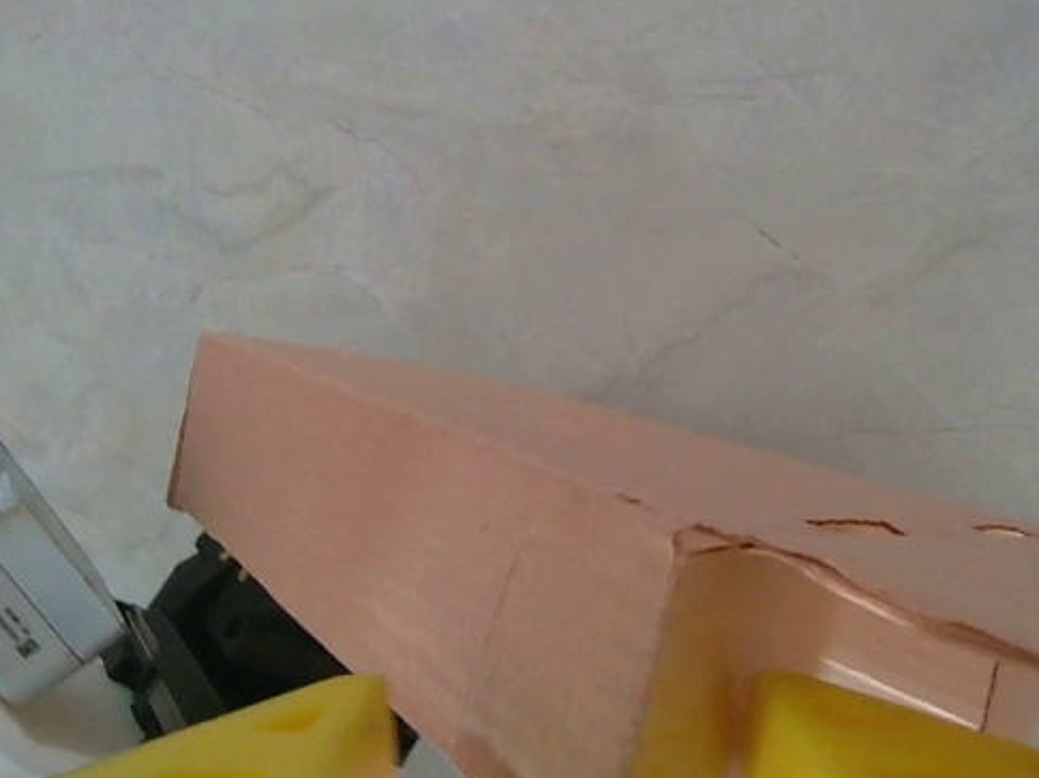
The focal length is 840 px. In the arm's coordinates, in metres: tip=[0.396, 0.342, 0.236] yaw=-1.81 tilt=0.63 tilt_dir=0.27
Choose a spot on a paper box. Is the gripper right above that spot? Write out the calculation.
Paper box: pixel (519, 590)
Spot straight below the gripper: (564, 717)
Offset right in the image ≈ -0.005 m
Offset up in the image ≈ 0.014 m
Image right, in the arm's axes = (cos(yaw), sin(yaw)) = (cos(-1.81), sin(-1.81)) = (-0.237, -0.972)
Image up, in the arm's axes = (-sin(yaw), cos(yaw)) = (0.972, -0.237)
Move = offset right · image right + offset up · image up = -0.005 · (-0.237, -0.972) + 0.014 · (0.972, -0.237) = (0.015, 0.002) m
New position = tip + move = (0.396, 0.342) + (0.015, 0.002) = (0.411, 0.344) m
Distance to move = √(0.015² + 0.002²) = 0.015 m
Lined up (within 0.02 m)? 0.015 < 0.02, so yes
